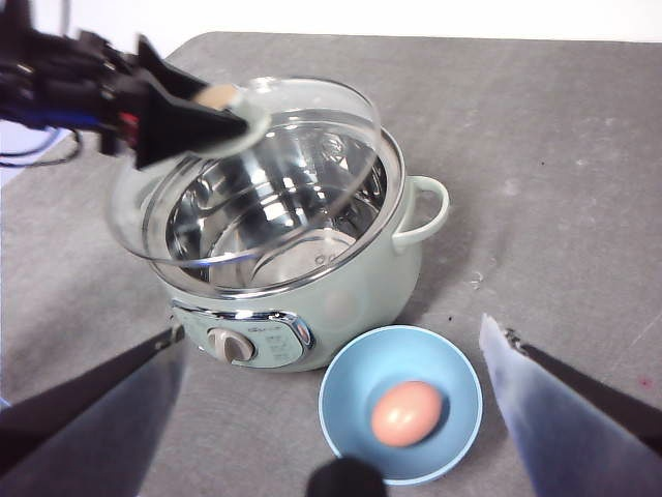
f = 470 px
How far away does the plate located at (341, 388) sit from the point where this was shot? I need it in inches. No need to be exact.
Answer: The distance between the lens and the plate located at (341, 388) is 15 in.
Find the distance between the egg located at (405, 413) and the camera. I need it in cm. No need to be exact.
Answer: The camera is separated from the egg located at (405, 413) by 35 cm.
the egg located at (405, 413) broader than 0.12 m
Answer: nope
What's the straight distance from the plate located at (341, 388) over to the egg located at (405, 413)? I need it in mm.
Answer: The distance from the plate located at (341, 388) to the egg located at (405, 413) is 56 mm.
